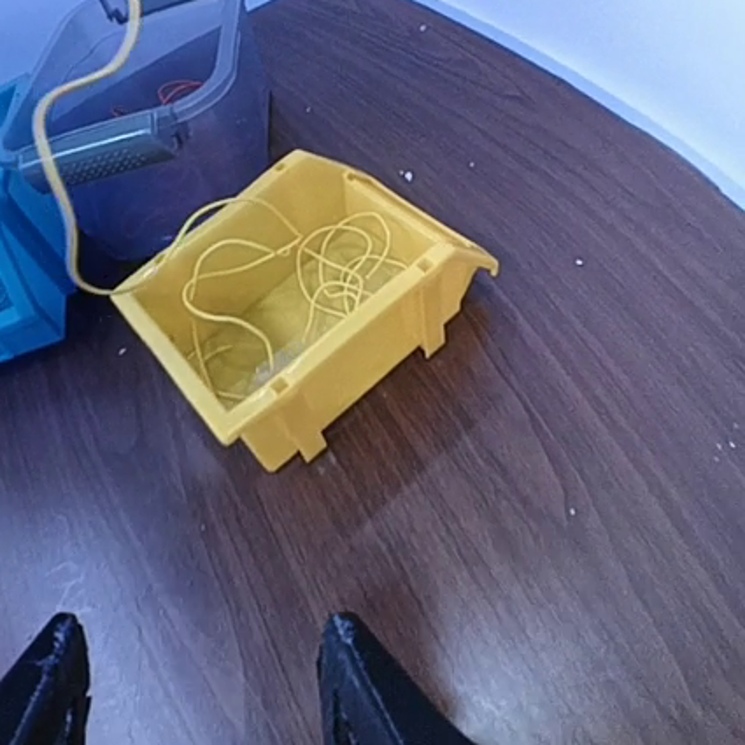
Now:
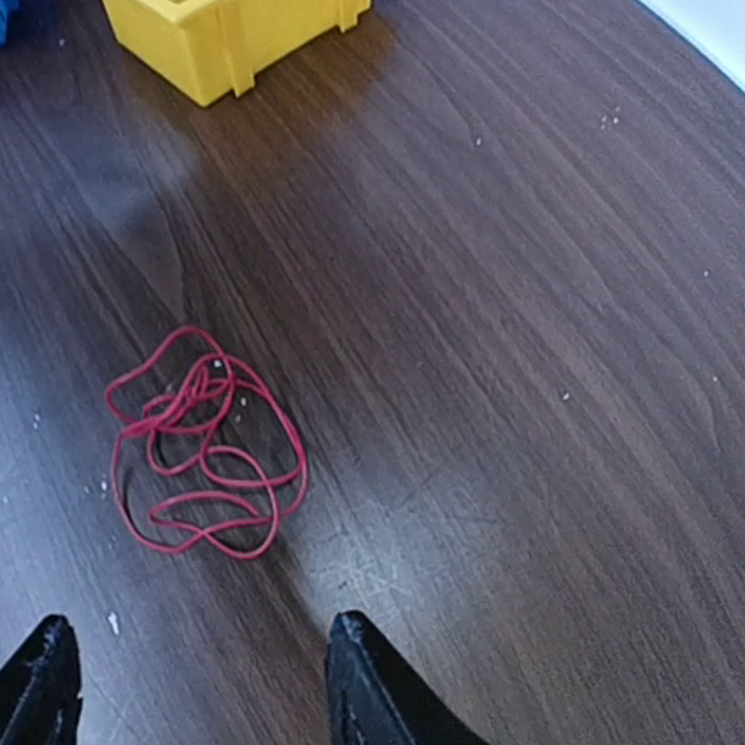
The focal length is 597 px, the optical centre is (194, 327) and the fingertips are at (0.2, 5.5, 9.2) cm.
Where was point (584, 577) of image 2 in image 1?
out of view
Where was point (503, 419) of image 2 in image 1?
out of view
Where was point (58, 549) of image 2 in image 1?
out of view
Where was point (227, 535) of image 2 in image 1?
out of view
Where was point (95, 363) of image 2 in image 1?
out of view
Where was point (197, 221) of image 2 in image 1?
[261, 622]
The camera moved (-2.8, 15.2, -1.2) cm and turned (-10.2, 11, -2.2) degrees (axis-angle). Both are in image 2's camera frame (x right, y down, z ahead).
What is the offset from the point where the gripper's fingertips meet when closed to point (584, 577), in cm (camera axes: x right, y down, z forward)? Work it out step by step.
Same point in image 1: out of view, so can't triangulate
Depth ≈ 19.9 cm
Right of the camera ≈ 16.5 cm
Down from the camera ≈ 10.6 cm
From the fingertips = (right, down, depth) - fingertips = (16.5, 10.6, 19.9) - (0.2, 5.5, 9.2) = (16.3, 5.1, 10.7) cm
Is that point where the fingertips would close? no
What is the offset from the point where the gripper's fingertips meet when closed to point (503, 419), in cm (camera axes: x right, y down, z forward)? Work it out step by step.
Same point in image 1: out of view, so can't triangulate
Depth ≈ 23.4 cm
Right of the camera ≈ 13.5 cm
Down from the camera ≈ 4.0 cm
From the fingertips = (right, down, depth) - fingertips = (13.5, 4.0, 23.4) - (0.2, 5.5, 9.2) = (13.3, -1.5, 14.2) cm
Is that point where the fingertips would close? no
